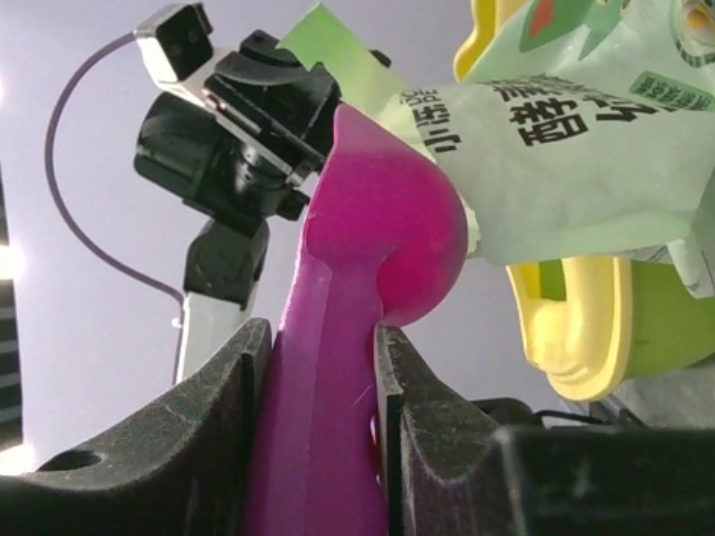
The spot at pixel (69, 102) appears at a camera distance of 100.1cm.
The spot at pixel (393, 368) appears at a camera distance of 11.2cm.
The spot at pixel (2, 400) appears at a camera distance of 285.9cm.
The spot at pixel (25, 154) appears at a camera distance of 101.5cm.
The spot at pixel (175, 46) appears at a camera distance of 44.8cm.
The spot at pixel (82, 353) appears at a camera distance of 102.9cm.
